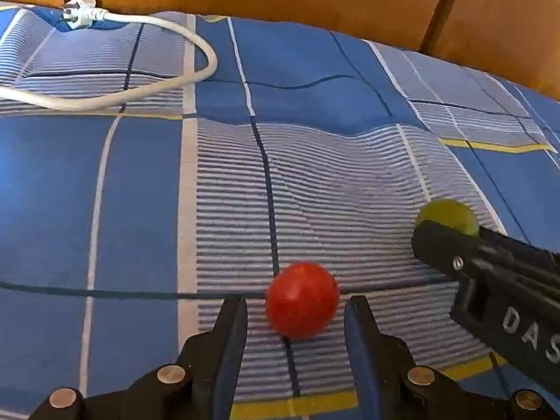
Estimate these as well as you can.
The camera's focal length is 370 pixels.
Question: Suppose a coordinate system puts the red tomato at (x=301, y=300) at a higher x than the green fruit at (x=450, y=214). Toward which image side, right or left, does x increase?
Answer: left

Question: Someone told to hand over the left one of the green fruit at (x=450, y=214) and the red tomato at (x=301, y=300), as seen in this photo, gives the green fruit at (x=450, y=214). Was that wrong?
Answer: yes

